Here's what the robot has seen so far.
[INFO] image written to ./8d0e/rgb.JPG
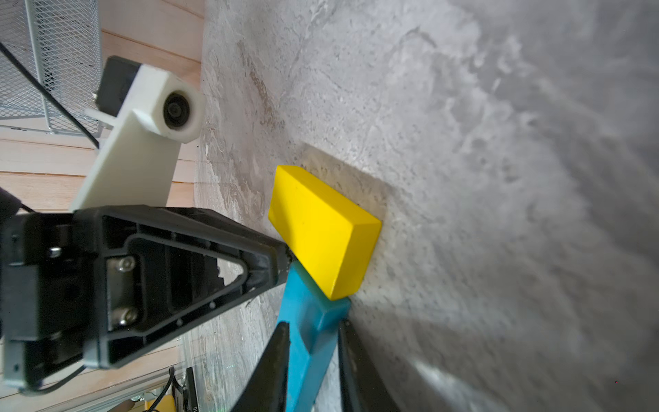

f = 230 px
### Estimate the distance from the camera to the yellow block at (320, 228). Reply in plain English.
Looks like 0.086m.

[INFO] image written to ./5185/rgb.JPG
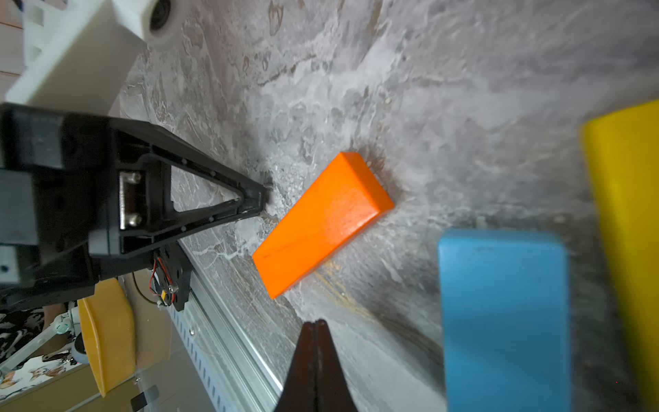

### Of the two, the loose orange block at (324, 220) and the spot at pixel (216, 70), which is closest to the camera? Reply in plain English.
The loose orange block at (324, 220).

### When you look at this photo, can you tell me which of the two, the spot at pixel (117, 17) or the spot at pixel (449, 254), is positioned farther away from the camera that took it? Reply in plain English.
My answer is the spot at pixel (117, 17).

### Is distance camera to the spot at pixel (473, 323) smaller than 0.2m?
yes

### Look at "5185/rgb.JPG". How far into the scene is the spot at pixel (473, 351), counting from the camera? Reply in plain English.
Estimated at 0.070m.

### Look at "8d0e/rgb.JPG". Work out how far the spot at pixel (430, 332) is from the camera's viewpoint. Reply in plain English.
Roughly 0.068m.

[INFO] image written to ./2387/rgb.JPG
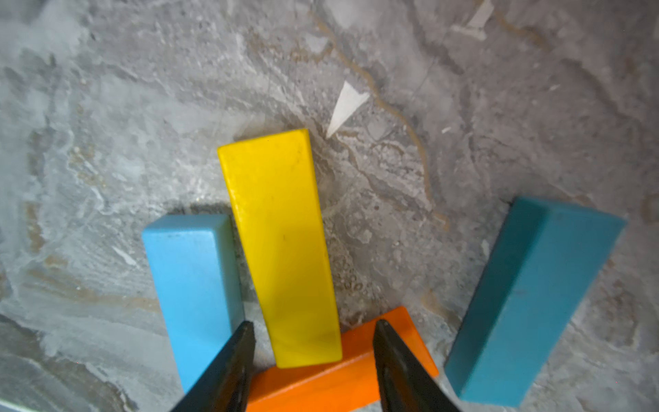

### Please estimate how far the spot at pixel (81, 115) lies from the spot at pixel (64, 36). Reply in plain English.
Just about 0.024m.

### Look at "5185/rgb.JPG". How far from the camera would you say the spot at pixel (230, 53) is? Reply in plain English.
Approximately 0.159m.

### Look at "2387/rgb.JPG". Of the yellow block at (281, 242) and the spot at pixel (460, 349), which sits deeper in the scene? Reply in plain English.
The more distant is the spot at pixel (460, 349).

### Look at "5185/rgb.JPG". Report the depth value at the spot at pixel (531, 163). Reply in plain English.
The camera is 0.067m from the spot at pixel (531, 163).

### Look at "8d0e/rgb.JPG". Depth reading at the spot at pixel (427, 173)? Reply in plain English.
0.068m, roughly.

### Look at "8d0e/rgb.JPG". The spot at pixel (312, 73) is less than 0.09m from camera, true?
no

